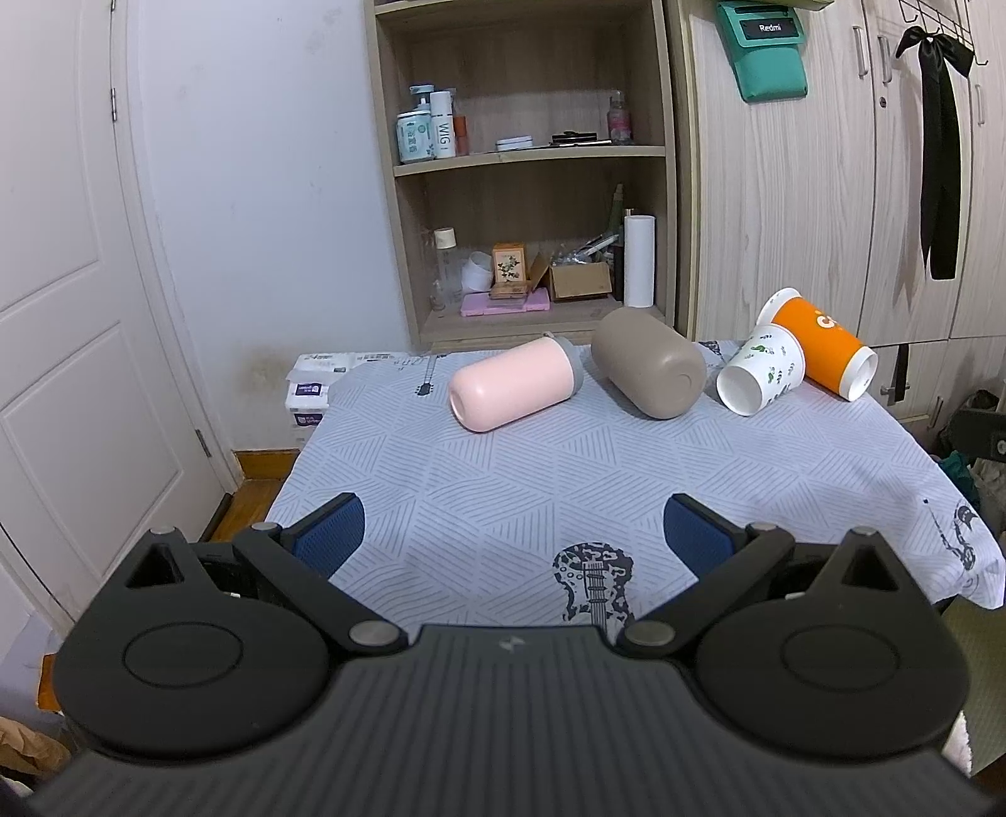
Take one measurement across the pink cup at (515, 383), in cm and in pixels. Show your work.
Real size ≈ 6.2 cm
Opposite edges: (503, 351), (528, 416)
Apparent size = √((528 - 503)² + (416 - 351)²) = 70 px
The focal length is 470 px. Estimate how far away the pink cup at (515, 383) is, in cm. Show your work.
Distance = focal length · real size / apparent size = 470 · 6.2 / 70 = 41.6 cm
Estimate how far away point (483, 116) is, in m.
0.899
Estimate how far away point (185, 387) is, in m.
1.214
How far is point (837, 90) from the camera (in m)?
0.533
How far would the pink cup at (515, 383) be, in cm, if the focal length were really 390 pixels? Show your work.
Distance = focal length · real size / apparent size = 390 · 6.2 / 70 = 34.5 cm
